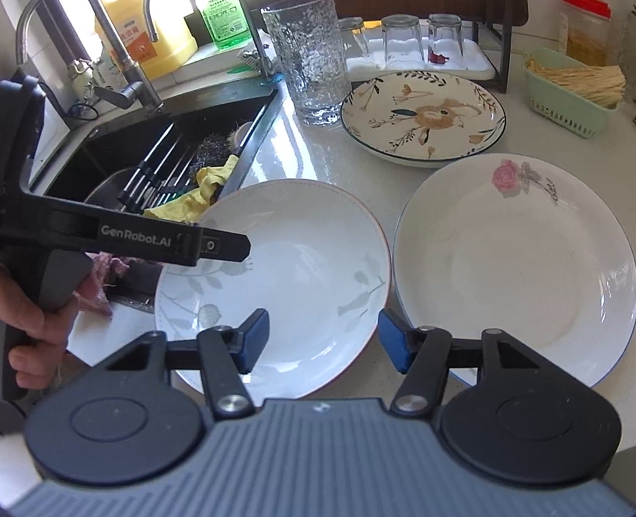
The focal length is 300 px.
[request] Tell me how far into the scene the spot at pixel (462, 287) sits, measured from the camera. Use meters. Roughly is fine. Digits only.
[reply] 0.20
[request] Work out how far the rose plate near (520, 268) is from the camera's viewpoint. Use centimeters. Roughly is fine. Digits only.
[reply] 20
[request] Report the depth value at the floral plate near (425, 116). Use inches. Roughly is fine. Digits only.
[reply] 12
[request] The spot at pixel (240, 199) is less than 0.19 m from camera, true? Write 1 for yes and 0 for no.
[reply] 0
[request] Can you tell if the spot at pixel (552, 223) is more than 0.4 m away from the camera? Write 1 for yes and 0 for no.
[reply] 0
